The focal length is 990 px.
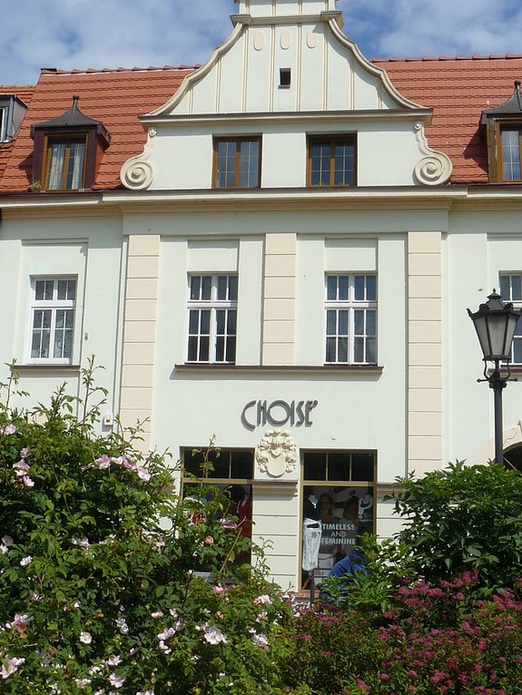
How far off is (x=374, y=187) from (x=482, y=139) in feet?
9.24

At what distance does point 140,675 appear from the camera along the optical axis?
5.60 meters

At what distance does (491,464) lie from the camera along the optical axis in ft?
33.4

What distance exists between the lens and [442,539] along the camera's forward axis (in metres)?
9.43

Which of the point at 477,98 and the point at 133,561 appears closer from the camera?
the point at 133,561

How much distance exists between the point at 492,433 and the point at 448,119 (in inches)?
267

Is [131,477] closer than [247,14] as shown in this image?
Yes

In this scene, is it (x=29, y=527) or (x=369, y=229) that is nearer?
(x=29, y=527)

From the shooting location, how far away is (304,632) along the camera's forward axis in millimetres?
7986

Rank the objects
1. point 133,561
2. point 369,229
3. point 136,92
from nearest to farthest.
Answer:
point 133,561 → point 369,229 → point 136,92

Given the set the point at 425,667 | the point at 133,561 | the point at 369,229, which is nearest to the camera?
the point at 133,561

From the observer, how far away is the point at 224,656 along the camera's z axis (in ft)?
18.6

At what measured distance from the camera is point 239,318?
1861 cm

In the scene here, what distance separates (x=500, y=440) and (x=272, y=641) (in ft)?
19.1

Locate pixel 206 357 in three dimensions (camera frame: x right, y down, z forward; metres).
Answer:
(-1.03, 0.20, 18.71)

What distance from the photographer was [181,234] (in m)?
19.1

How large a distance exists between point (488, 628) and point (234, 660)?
9.26ft

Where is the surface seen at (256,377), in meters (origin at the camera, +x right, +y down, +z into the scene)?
(-0.08, 0.56, 18.22)

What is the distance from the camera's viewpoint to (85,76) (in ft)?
74.9

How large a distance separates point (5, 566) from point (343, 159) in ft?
47.0

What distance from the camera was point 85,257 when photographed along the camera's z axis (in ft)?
64.2

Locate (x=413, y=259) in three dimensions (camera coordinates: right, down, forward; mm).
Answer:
(2828, -1642, 18234)

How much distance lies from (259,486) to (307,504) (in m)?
0.93
